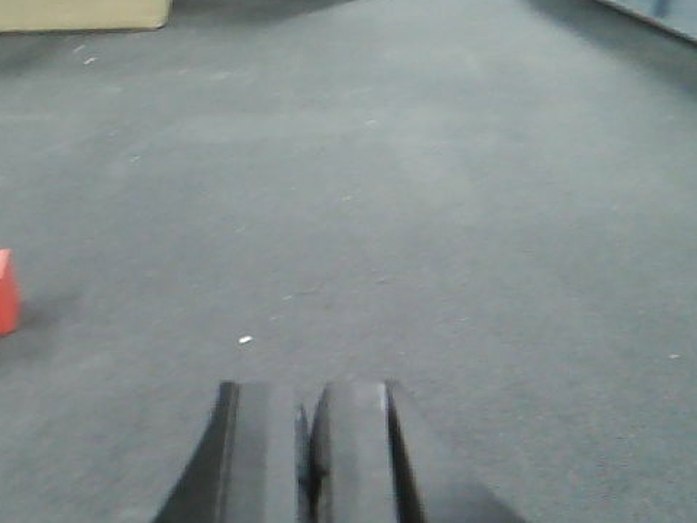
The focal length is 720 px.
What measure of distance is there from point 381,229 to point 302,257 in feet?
0.21

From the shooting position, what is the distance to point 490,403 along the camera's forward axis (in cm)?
35.2

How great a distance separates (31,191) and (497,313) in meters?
0.38

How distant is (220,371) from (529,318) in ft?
0.57

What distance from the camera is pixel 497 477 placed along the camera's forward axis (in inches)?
12.32

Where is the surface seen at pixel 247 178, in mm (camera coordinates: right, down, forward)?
(-82, -67, 575)

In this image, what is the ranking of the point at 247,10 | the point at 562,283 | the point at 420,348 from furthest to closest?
the point at 247,10 > the point at 562,283 > the point at 420,348

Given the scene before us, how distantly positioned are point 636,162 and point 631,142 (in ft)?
0.15

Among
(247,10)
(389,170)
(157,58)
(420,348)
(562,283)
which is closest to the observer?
(420,348)

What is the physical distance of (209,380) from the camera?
36.4 cm

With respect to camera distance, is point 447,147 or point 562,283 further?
point 447,147

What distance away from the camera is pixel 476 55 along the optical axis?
86.0 cm

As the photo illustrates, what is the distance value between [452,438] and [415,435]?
0.805ft

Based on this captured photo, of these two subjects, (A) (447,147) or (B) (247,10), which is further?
(B) (247,10)

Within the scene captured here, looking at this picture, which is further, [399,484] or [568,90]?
[568,90]

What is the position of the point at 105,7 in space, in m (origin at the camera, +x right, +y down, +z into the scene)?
(-0.348, -0.363, 0.997)

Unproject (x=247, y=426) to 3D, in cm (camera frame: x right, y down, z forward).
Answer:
(-1.3, 2.2, 9.5)

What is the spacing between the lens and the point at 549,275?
0.45 m

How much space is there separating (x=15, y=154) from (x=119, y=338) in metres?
0.32

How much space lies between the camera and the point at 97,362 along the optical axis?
376mm

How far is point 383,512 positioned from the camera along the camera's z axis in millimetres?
84

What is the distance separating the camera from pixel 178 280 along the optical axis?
446 millimetres

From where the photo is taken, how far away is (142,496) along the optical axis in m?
0.30
